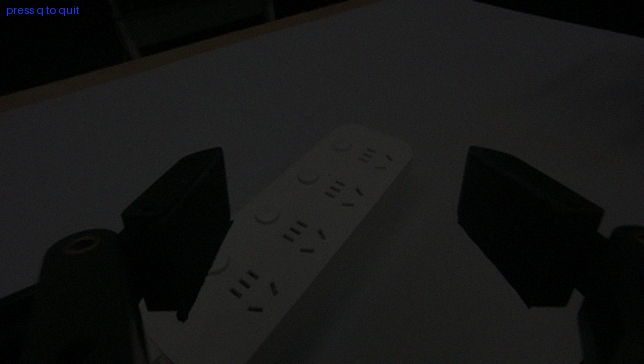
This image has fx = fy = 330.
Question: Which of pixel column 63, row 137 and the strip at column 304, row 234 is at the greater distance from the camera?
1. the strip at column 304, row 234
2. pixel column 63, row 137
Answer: 2.

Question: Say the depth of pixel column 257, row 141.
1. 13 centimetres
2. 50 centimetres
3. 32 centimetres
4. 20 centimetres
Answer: 3.

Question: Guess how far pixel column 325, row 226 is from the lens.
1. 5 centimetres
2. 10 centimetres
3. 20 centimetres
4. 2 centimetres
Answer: 3.

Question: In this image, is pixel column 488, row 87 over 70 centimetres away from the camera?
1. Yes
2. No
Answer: 2.

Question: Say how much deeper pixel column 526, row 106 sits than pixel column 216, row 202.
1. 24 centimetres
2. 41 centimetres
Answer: 1.

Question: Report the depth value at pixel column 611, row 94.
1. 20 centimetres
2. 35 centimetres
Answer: 2.

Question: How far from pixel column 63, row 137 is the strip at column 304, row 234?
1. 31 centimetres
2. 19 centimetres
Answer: 1.

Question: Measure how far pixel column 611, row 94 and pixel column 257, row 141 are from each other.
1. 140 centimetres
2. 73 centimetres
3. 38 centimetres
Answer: 3.

